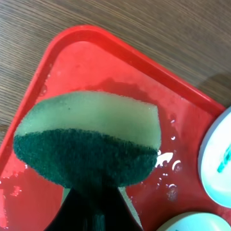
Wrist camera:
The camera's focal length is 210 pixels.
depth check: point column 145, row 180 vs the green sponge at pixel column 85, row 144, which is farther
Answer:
point column 145, row 180
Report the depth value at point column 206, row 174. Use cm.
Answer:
31.6 centimetres
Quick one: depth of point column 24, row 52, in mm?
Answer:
213 millimetres
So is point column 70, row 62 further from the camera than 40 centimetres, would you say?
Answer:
no
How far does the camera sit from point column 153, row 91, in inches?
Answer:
10.7 inches
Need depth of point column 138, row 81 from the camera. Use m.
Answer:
0.260 metres
